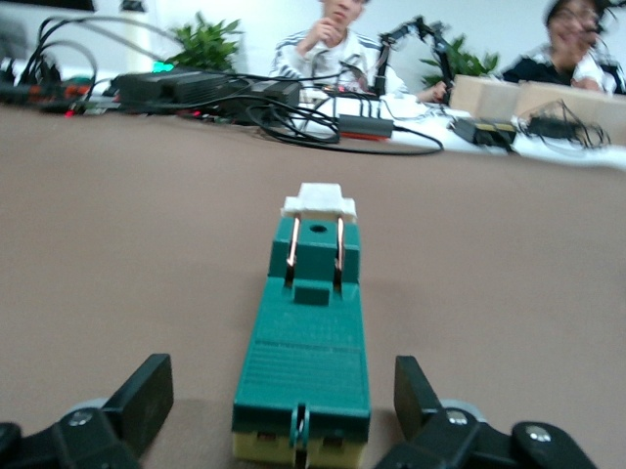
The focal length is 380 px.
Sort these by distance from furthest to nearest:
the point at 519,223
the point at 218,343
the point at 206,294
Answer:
the point at 519,223 → the point at 206,294 → the point at 218,343

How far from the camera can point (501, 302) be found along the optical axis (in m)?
0.231

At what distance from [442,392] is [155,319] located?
14.2 cm

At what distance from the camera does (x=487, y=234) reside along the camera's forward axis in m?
0.320

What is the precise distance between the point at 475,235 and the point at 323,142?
29.5 cm

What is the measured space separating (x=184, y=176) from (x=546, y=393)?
1.141 ft

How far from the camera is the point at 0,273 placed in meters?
0.214

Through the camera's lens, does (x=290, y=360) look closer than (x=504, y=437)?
No

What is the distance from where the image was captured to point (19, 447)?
9.7 cm

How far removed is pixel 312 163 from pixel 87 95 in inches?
18.40

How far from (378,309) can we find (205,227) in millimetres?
147

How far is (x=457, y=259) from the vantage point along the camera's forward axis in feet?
0.904

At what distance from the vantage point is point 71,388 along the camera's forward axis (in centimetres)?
15.1

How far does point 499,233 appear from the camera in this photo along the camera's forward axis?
0.326 metres

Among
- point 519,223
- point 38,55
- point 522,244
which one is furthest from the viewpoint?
point 38,55

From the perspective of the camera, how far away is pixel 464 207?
0.373 m

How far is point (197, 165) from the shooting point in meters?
0.418

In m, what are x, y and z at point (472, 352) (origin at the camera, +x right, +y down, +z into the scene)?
(0.079, 0.057, 0.189)

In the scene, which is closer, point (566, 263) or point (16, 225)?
point (16, 225)

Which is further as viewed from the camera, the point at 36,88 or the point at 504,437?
the point at 36,88

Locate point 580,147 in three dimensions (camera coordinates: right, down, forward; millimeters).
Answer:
(534, -185, 757)

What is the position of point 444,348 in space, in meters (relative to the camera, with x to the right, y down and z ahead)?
(0.065, 0.055, 0.191)

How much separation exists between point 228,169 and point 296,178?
0.077 metres
